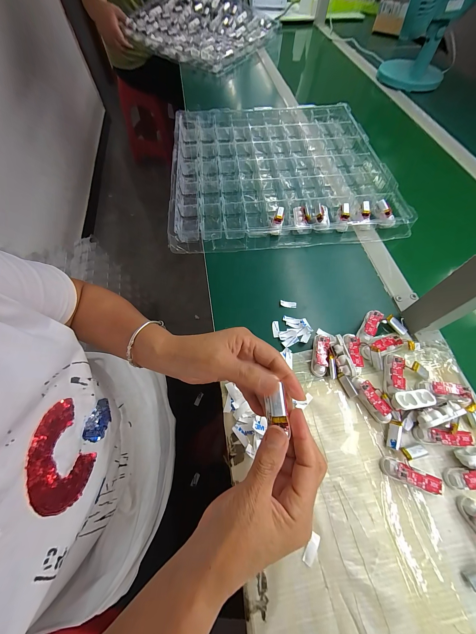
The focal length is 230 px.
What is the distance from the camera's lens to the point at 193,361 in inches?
8.47

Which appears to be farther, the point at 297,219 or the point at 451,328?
the point at 451,328

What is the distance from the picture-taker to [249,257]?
1.402 feet

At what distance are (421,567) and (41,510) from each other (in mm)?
366

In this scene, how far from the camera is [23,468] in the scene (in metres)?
0.18

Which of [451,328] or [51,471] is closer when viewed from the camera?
[51,471]

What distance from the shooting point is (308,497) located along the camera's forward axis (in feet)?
0.59

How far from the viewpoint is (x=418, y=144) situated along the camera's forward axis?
0.90 meters

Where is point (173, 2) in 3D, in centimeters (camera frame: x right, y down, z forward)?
(-27.4, -133.1, 96.3)

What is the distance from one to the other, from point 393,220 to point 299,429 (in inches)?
16.93

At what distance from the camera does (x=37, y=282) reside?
0.837 feet

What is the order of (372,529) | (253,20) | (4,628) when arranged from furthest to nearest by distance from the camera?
(253,20)
(372,529)
(4,628)

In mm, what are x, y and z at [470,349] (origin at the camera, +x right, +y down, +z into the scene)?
(615, 85, 603)

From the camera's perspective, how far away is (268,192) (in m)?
0.51

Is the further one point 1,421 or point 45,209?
point 45,209

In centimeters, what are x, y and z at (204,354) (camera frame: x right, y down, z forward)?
(-3.2, 3.5, 21.2)

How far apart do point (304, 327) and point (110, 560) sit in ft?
1.26

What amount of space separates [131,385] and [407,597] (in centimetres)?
40.7

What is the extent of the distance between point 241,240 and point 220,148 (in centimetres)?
30.7

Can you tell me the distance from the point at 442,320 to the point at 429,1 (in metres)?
0.94

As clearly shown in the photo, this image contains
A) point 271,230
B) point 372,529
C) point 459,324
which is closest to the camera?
point 372,529

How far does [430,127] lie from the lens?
2.225 ft

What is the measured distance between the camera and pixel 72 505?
21.0 cm
